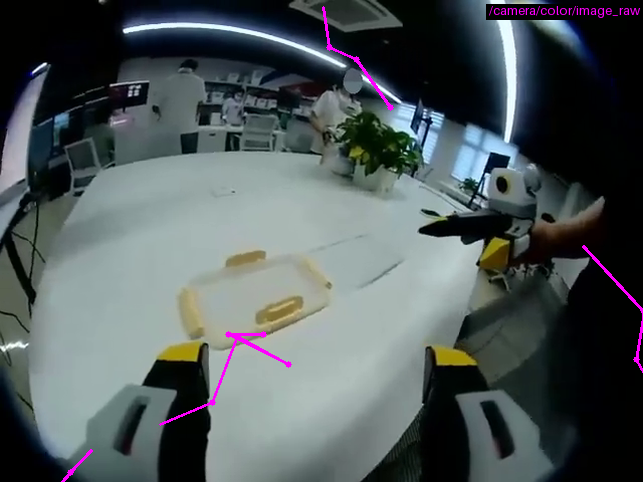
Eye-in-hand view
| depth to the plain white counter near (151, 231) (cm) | 30.8 |
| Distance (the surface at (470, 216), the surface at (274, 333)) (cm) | 29.9 |
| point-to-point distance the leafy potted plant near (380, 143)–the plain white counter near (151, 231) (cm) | 79.9 |
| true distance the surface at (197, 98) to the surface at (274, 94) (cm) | 376.5 |
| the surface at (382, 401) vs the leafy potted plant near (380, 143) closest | surface at (382, 401) |
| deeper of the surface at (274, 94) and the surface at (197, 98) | surface at (274, 94) |
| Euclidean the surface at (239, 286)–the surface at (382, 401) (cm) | 22.6 |
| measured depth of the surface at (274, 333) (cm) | 22.4 |
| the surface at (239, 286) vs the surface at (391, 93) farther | surface at (391, 93) |
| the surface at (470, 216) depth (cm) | 24.0 |
